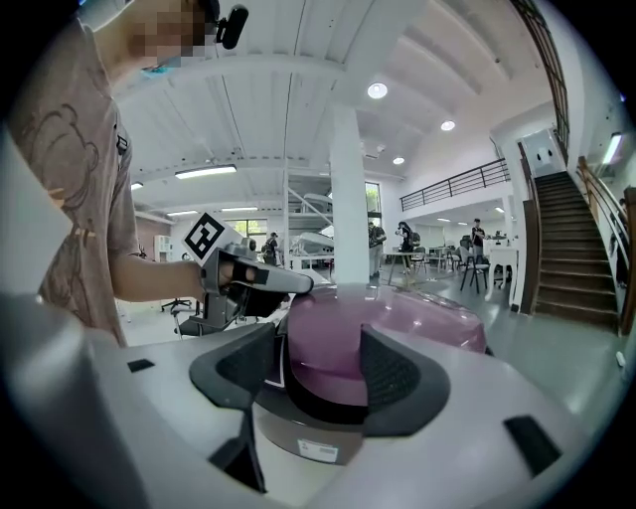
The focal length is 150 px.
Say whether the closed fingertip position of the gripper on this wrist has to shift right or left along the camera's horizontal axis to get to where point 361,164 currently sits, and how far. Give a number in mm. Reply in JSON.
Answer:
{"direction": "right", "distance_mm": 418}

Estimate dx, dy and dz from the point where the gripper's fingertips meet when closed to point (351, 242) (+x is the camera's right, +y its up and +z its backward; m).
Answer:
(0.298, 0.137, -1.169)

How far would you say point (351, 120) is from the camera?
1.257 metres

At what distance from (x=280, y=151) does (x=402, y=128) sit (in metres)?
5.601

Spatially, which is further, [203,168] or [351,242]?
[203,168]

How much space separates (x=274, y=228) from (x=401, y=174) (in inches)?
267.99

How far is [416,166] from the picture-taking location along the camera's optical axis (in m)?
5.864

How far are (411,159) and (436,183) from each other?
78.23 inches

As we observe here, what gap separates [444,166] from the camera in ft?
14.997

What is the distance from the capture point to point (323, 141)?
1.893 metres

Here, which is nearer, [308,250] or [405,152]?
[308,250]

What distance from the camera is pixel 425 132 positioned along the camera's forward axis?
178.67 inches

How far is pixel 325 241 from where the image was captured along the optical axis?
1528 mm

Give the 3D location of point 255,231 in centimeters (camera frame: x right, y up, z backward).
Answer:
(-244.9, 82.0, -567.3)

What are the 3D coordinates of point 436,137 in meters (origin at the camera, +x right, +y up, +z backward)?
(5.131, 4.922, -4.495)

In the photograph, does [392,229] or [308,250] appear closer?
[308,250]

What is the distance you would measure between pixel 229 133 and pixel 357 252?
2.543m

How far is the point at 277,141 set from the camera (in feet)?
7.052

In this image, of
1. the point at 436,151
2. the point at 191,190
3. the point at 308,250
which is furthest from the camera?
the point at 436,151

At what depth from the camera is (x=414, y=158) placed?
5860 millimetres

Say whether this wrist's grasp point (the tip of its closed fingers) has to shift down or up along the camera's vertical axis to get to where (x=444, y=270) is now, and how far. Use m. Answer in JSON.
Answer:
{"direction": "down", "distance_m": 0.553}

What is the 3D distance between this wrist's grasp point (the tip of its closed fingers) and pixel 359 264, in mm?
1235

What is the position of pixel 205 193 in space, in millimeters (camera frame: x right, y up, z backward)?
(-3367, 1752, -3716)

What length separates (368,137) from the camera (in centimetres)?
522.6

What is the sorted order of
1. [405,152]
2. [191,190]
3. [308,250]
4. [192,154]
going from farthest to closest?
[405,152] > [191,190] > [192,154] > [308,250]

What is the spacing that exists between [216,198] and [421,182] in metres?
8.405

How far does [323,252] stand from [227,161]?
9.016ft
